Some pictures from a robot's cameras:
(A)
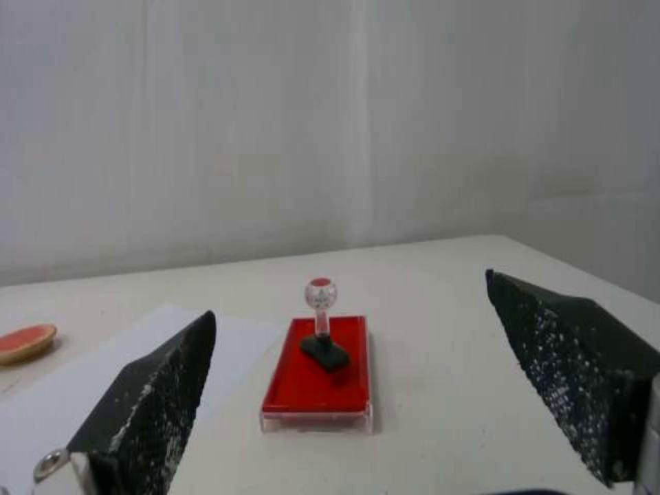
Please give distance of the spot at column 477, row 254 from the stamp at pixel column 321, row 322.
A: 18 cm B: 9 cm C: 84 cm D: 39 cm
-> D: 39 cm
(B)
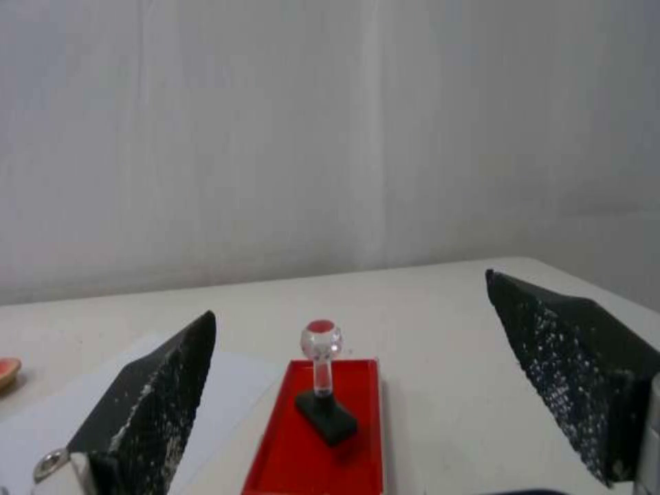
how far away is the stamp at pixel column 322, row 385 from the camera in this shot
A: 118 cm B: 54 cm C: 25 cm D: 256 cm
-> C: 25 cm
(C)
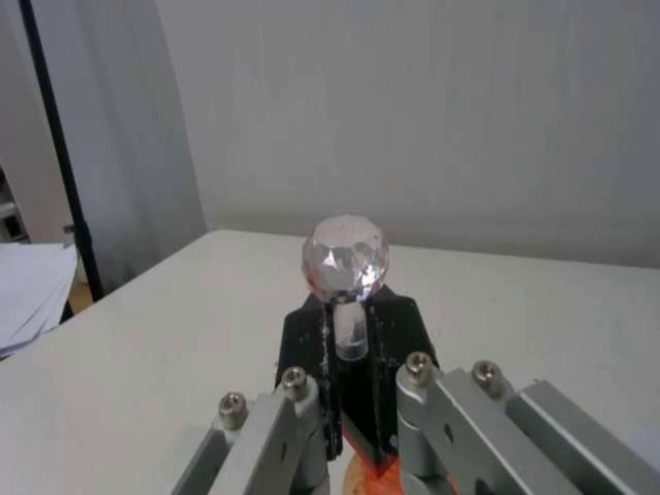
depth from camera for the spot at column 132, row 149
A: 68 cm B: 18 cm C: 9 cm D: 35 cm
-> A: 68 cm
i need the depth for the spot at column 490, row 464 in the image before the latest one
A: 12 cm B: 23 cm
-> B: 23 cm
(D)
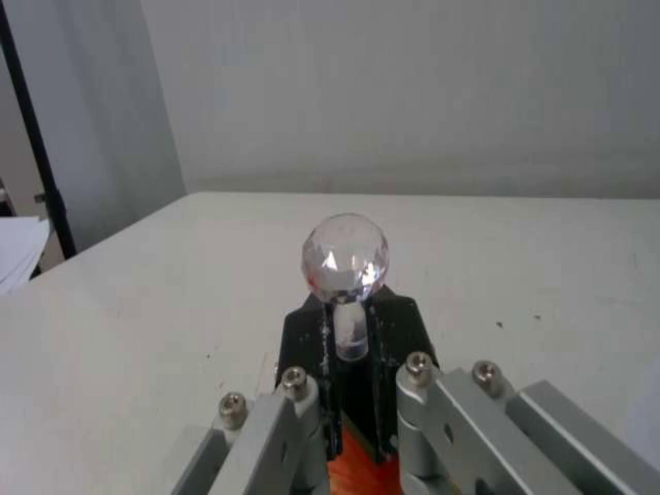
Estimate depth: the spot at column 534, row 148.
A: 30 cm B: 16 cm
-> A: 30 cm
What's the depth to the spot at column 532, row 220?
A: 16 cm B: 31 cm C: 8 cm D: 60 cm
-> B: 31 cm
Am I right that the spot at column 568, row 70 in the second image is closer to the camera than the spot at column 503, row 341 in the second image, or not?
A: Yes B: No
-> B: No
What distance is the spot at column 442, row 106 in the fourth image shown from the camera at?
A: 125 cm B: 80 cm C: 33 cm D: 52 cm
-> C: 33 cm
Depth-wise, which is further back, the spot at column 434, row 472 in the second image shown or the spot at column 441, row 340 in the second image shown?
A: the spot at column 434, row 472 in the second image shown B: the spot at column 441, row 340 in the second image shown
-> B: the spot at column 441, row 340 in the second image shown
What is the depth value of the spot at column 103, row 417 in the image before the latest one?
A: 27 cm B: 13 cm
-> A: 27 cm
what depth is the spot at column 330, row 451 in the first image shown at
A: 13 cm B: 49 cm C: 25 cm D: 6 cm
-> C: 25 cm
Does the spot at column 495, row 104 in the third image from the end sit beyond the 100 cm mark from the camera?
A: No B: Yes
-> A: No
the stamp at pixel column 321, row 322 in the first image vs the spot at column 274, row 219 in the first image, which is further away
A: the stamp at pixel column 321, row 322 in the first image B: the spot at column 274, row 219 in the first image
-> B: the spot at column 274, row 219 in the first image
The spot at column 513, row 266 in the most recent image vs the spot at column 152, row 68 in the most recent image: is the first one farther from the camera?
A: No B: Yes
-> A: No
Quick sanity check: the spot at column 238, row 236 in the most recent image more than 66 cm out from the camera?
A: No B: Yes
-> A: No
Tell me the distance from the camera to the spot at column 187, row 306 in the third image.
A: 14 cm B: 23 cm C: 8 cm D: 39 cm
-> D: 39 cm
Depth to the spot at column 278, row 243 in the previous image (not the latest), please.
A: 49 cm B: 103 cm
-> A: 49 cm
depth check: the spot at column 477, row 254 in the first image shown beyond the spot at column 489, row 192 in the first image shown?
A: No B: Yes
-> A: No
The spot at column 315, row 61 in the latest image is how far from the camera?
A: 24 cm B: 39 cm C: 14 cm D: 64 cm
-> B: 39 cm
